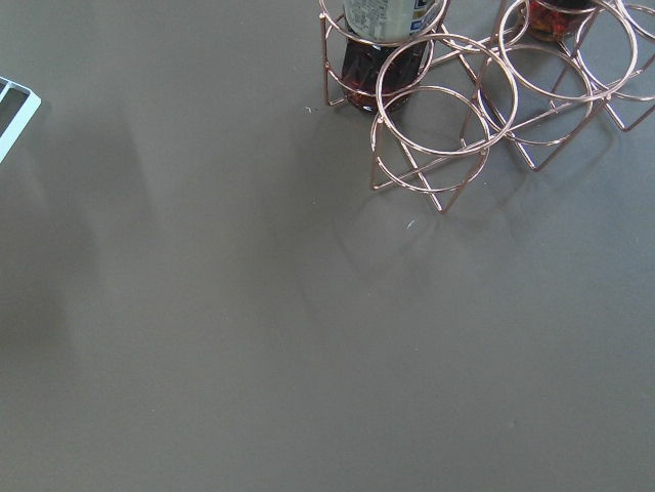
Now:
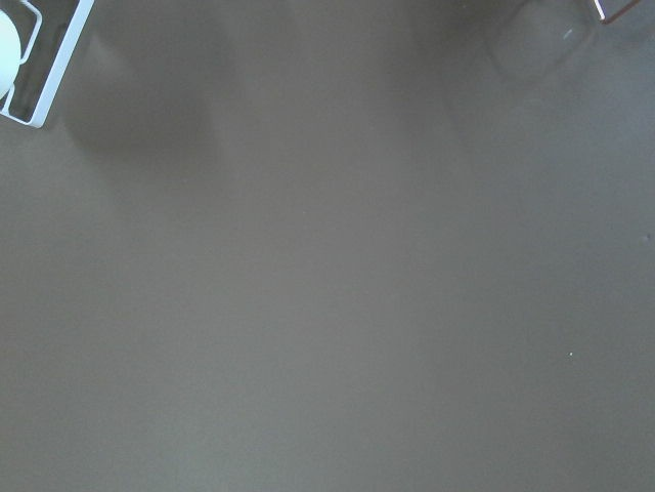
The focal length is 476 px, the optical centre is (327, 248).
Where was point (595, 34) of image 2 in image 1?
[436, 222]
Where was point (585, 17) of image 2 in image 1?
[426, 208]
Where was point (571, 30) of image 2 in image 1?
[414, 220]
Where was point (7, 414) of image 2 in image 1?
out of view
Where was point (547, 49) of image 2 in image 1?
[393, 238]
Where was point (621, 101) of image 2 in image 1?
[469, 283]
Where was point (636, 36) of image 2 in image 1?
[474, 222]
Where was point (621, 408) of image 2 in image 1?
out of view
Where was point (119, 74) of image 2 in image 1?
out of view
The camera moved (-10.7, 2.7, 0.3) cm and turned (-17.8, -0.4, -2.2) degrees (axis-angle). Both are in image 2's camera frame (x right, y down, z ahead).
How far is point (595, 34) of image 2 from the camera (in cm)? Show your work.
Match in image 1: (436, 222)
Lens distortion: small
Corrected for the turn = (436, 222) rotated by (17.8, 0.4, 2.2) degrees = (451, 71)
Parallax in x = 451 - 595 = -144 px
Pixels from centre = 451 - 327 = 124 px
Depth = (focal length × move right - pixels from centre × move ahead) / parallax = (476 × (-10.7) - 124 × 0.3) / (-144) = (-5093.2 - 37.2) / (-144) = -5130.4 / (-144) = 35.6 cm
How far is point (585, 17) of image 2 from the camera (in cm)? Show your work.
Match in image 1: (426, 208)
Lens distortion: small
Corrected for the turn = (426, 208) rotated by (17.8, 0.4, 2.2) degrees = (442, 54)
Parallax in x = 442 - 585 = -143 px
Pixels from centre = 442 - 327 = 115 px
Depth = (focal length × move right - pixels from centre × move ahead) / parallax = (476 × (-10.7) - 115 × 0.3) / (-143) = (-5093.2 - 34.5) / (-143) = -5127.7 / (-143) = 35.9 cm
